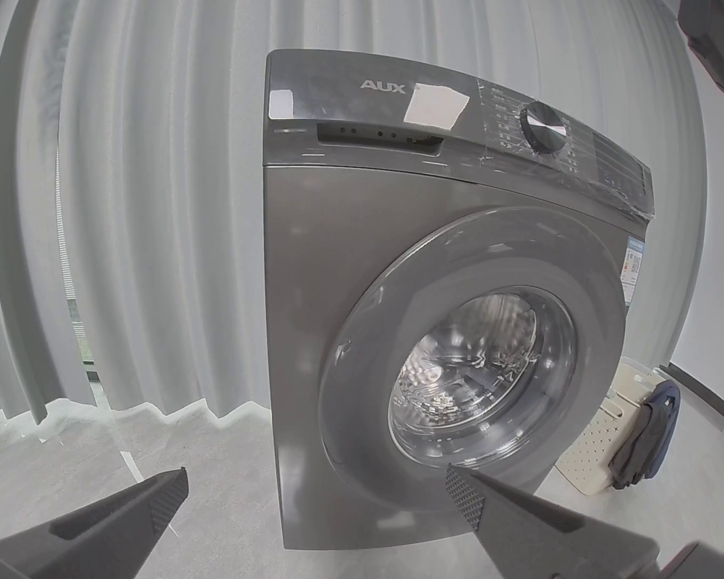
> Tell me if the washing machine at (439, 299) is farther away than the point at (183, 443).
No.
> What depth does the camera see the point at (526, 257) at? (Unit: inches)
11.7in.
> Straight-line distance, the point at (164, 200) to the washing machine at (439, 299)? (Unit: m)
0.789m.
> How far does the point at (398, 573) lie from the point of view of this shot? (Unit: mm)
415mm.
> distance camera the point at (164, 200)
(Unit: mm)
665mm.
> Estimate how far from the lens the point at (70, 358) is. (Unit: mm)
593mm.
